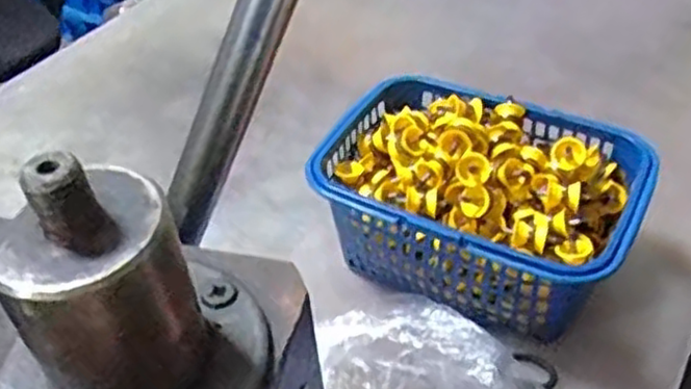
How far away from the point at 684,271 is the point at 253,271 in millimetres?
569

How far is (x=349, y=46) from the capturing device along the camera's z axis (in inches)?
36.42

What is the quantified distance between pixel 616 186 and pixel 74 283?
20.93 inches

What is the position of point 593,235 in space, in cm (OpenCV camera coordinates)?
(20.1, 3.3, 59.8)

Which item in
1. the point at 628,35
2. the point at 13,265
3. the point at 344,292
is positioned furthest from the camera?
the point at 628,35

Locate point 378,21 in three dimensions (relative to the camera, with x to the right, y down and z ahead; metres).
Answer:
(0.043, -0.227, 0.965)

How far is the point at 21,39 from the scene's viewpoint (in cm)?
137.0

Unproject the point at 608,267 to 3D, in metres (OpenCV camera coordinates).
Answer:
(0.173, 0.048, 0.487)

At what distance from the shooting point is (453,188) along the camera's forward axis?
1.863 ft

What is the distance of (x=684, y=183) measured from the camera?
0.795 metres

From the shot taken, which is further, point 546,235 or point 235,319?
point 546,235

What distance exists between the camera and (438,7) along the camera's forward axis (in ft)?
3.204

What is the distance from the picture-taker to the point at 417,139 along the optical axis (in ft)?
1.954

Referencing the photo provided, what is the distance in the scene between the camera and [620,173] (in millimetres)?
588

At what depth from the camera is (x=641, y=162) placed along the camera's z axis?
57.9cm

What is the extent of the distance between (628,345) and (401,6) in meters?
0.560

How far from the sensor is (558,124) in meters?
0.613

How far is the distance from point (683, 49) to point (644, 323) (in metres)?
0.440

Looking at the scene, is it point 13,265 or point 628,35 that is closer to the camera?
point 13,265

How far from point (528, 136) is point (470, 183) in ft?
0.372

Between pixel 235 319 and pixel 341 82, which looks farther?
pixel 341 82

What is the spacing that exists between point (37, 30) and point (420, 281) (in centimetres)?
108.9

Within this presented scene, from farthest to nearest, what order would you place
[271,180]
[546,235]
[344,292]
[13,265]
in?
[271,180] → [344,292] → [546,235] → [13,265]
